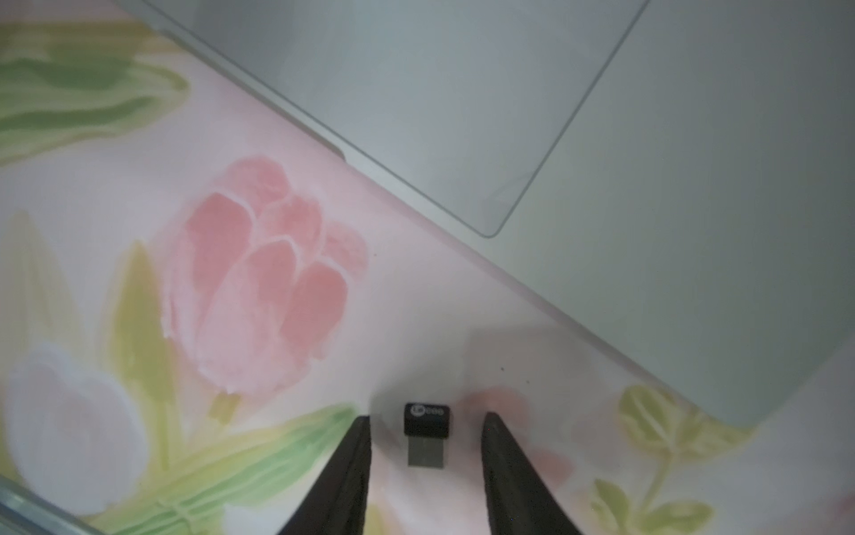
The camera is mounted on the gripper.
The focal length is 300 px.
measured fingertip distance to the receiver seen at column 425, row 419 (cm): 0.4
